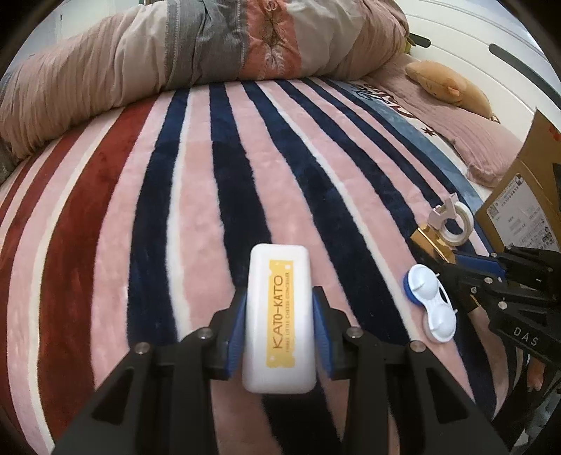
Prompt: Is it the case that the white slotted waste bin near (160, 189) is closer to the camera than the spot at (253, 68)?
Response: I don't see the white slotted waste bin anywhere in the frame.

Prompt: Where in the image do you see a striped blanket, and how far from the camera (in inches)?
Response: (196, 182), 7 inches

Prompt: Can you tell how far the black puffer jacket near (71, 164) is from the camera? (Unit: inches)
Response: I can't answer that: there isn't a black puffer jacket in the photo.

